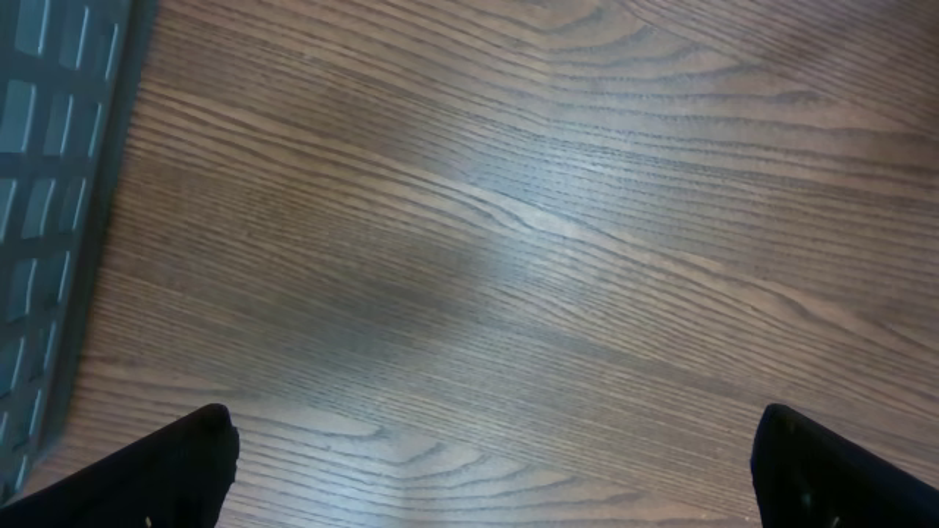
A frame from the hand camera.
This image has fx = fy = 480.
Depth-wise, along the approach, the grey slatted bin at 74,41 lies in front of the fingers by 138 mm.
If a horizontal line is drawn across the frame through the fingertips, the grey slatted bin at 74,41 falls above it.
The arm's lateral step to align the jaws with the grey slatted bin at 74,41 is 159 mm left.
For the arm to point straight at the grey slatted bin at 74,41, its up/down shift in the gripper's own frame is 70 mm up.
